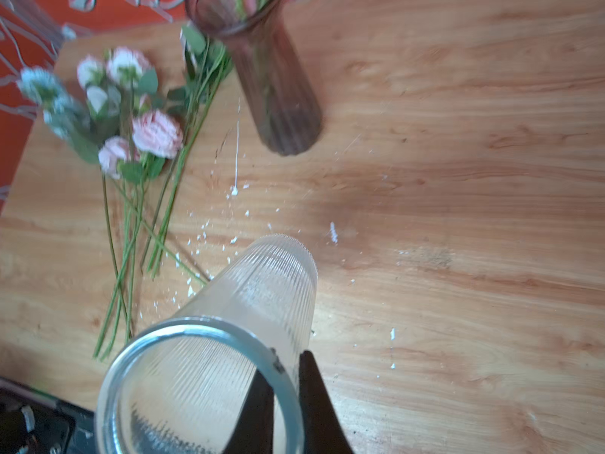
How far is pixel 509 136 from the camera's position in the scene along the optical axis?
1.142 ft

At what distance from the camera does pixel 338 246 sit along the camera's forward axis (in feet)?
1.185

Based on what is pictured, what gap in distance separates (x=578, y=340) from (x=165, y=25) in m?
0.843

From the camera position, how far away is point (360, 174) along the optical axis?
37.6 centimetres

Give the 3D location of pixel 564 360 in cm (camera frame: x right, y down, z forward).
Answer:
(27.4, 13.1, 29.0)

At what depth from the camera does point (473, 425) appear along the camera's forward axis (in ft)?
0.959

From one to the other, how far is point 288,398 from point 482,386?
321 millimetres

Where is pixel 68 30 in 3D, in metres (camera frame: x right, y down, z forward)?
(-0.609, -0.477, 0.608)

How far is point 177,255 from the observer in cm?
41.0

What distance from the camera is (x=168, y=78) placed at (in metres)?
0.501

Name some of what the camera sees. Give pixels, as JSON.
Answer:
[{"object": "clear ribbed vase", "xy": [246, 299]}]

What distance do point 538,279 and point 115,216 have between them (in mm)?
639

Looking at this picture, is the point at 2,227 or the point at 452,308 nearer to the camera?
the point at 452,308

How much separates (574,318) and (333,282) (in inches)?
10.16

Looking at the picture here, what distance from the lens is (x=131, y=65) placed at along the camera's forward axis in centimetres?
46.5

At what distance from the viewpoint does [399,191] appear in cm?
36.1

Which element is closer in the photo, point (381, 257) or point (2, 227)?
point (381, 257)

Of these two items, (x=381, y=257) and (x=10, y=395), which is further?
(x=10, y=395)
